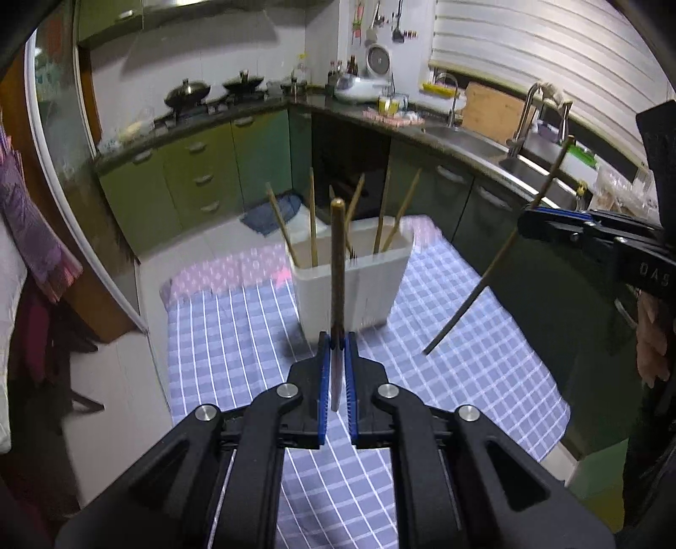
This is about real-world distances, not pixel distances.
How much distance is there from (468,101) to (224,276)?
4.632 feet

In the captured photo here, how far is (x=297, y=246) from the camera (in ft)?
0.988

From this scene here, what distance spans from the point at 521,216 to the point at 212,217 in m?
1.857

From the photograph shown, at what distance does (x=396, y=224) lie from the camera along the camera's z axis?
315mm

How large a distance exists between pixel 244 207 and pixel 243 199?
0.068 m

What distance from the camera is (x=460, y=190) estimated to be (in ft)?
2.690

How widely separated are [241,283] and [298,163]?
145.8 centimetres

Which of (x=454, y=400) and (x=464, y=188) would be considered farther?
(x=464, y=188)

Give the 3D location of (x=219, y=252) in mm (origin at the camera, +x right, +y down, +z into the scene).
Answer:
(-756, -160, 1570)

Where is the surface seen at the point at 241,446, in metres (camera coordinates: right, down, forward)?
(-0.024, 0.043, 0.053)

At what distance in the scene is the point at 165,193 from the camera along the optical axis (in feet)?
4.259

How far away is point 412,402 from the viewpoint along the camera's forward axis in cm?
7.1

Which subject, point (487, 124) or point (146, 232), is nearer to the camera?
point (487, 124)

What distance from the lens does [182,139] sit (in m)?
1.152

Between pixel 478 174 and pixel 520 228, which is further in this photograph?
pixel 478 174

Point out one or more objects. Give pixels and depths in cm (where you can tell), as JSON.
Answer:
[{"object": "sink counter", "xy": [499, 147], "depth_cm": 94.0}, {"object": "white utensil holder", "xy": [359, 283], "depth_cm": 30.2}, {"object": "table", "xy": [235, 337], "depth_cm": 38.0}, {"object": "dark chopstick", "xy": [336, 271]}]

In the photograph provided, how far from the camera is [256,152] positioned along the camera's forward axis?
1.526 m

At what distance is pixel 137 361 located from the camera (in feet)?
3.298
